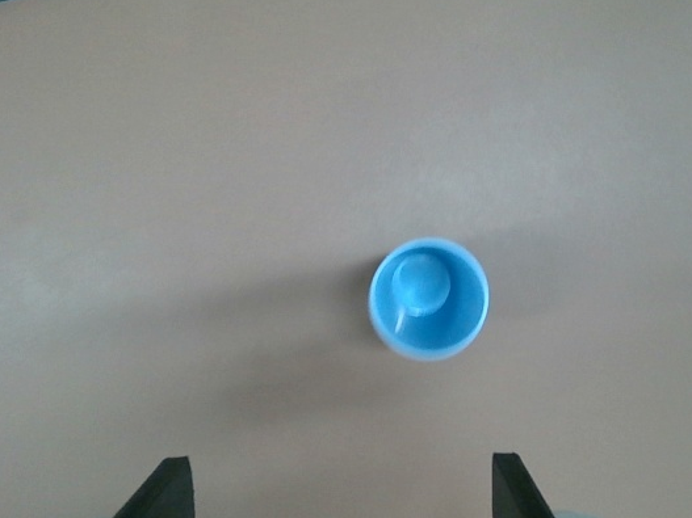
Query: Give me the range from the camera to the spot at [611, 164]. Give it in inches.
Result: The spot at [611, 164] is at a depth of 17 inches.
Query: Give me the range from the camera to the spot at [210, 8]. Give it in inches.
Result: The spot at [210, 8] is at a depth of 19 inches.
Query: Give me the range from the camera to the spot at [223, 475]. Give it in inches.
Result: The spot at [223, 475] is at a depth of 19 inches.
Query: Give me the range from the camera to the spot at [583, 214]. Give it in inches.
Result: The spot at [583, 214] is at a depth of 18 inches.
